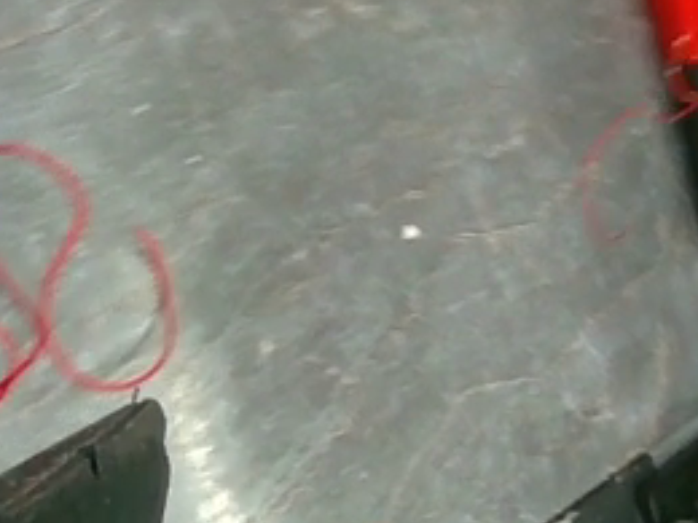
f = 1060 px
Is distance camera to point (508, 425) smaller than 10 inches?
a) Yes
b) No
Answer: b) No
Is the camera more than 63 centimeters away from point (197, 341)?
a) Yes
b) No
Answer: b) No
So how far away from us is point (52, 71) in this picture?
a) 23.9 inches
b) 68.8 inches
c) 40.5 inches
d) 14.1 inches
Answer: d) 14.1 inches
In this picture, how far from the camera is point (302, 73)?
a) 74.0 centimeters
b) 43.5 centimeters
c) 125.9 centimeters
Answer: b) 43.5 centimeters
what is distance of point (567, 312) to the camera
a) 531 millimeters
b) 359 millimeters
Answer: a) 531 millimeters
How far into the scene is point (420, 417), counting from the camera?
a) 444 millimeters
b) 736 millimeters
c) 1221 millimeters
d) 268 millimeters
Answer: a) 444 millimeters
